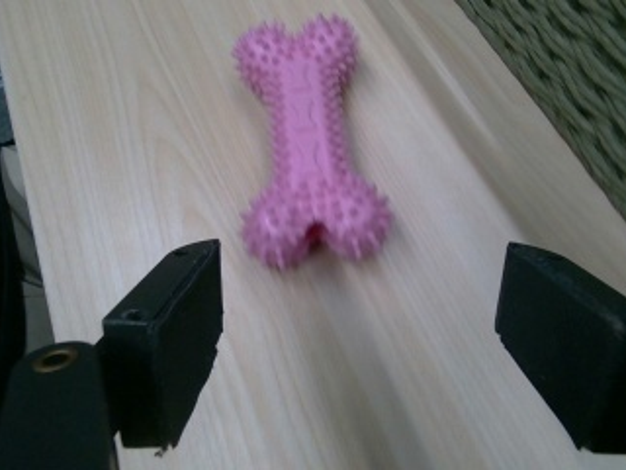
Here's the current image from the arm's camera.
The distance from the camera to the toy near (310, 147) is 17 centimetres.
Between the spot at (484, 81) and the spot at (452, 277), the lens is nearest to the spot at (452, 277).
The picture puts the spot at (333, 234) at a depth of 16 centimetres.
